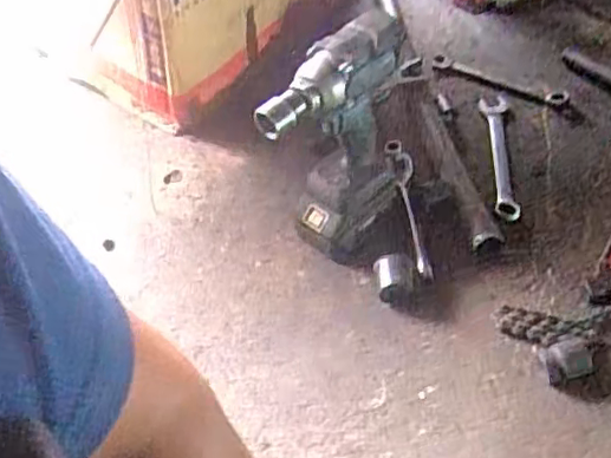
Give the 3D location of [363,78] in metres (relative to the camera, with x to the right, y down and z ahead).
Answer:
(0.060, -0.156, 0.760)

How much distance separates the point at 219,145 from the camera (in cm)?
103.0

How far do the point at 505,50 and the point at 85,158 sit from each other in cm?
68.6

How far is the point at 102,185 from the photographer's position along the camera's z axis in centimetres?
101.4

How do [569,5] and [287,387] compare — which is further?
[569,5]

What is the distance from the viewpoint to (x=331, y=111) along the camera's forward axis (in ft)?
2.440

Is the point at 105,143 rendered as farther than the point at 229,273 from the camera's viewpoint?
Yes

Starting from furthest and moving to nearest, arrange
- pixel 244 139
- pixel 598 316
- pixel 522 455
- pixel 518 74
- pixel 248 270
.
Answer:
pixel 518 74 > pixel 244 139 > pixel 248 270 > pixel 598 316 > pixel 522 455

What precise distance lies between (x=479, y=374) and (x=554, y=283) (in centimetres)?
15.1

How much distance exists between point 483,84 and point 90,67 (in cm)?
56.7

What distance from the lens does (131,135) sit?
3.499ft

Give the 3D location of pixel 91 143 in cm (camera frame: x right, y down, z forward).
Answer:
(-32.6, -13.0, 111.6)

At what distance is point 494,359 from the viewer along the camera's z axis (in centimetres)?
75.4

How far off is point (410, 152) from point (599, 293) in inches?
11.86

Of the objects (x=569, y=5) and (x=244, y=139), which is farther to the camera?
(x=569, y=5)

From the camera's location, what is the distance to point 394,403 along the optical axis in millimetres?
731

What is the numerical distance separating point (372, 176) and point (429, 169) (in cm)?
14.5

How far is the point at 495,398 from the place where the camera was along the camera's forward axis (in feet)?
2.407

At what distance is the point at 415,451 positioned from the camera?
2.278 ft

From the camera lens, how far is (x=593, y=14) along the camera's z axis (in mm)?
1161

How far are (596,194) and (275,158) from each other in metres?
0.417

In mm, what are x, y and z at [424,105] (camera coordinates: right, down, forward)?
(165, -170, 1011)

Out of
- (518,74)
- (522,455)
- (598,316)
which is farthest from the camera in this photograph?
(518,74)
